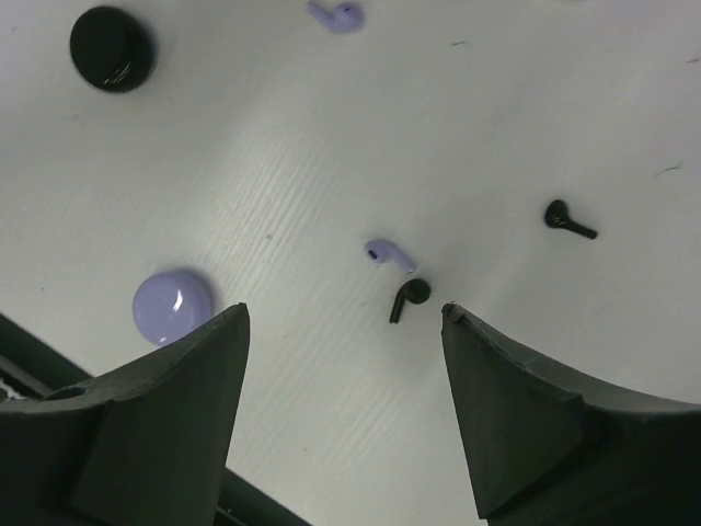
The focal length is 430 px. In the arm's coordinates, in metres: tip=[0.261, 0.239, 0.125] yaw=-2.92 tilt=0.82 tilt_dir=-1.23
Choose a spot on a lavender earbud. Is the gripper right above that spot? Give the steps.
Lavender earbud: pixel (344, 19)
Where the gripper would land: (370, 277)
Error right in the picture ~ -0.013 m
Error up in the picture ~ 0.146 m
Picture right, in the arm's axes = (cos(yaw), sin(yaw)) = (cos(-2.92), sin(-2.92)) = (-0.976, -0.220)
Picture up, in the arm's axes = (-sin(yaw), cos(yaw)) = (0.220, -0.976)
Move = error right * picture right + error up * picture up = -0.013 * (-0.976, -0.220) + 0.146 * (0.220, -0.976) = (0.045, -0.140) m
Target = tip + move = (0.261, 0.239) + (0.045, -0.140) = (0.306, 0.099) m
Length of the move = sqrt(0.045**2 + (-0.140)**2) = 0.147 m
Lined up (within 0.02 m)? 0.147 >= 0.02, so no
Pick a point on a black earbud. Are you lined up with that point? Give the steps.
Black earbud: pixel (414, 290)
Where the gripper would land: (370, 277)
Error right in the picture ~ 0.027 m
Error up in the picture ~ -0.007 m
Picture right, in the arm's axes = (cos(yaw), sin(yaw)) = (cos(-2.92), sin(-2.92)) = (-0.976, -0.220)
Picture up, in the arm's axes = (-sin(yaw), cos(yaw)) = (0.220, -0.976)
Move = error right * picture right + error up * picture up = 0.027 * (-0.976, -0.220) + (-0.007) * (0.220, -0.976) = (-0.028, 0.001) m
Target = tip + move = (0.261, 0.239) + (-0.028, 0.001) = (0.233, 0.240) m
Length of the move = sqrt((-0.028)**2 + 0.001**2) = 0.028 m
Lined up (within 0.02 m)? 0.028 >= 0.02, so no
